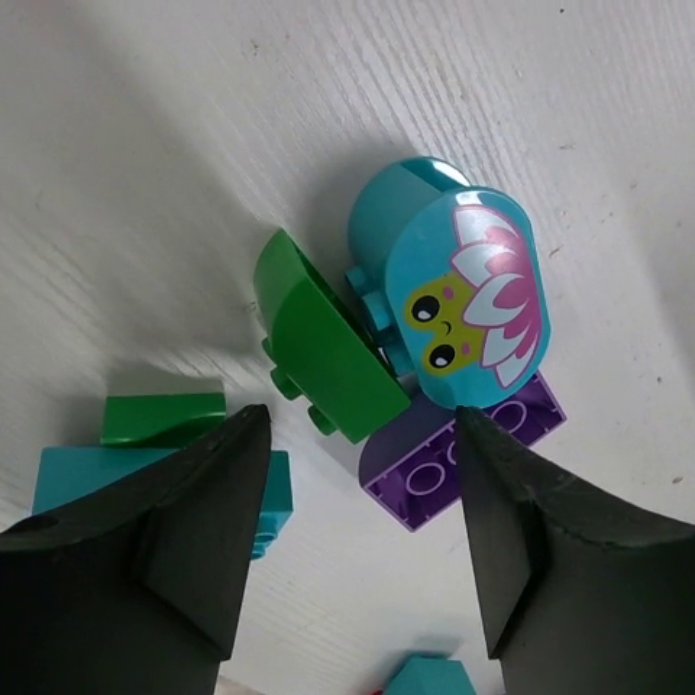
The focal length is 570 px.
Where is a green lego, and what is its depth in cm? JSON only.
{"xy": [323, 354], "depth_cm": 13.5}
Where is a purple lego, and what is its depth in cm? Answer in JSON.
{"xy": [407, 471], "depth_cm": 17.5}
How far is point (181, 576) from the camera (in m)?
0.09
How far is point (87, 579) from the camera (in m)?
0.06
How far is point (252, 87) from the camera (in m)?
0.13
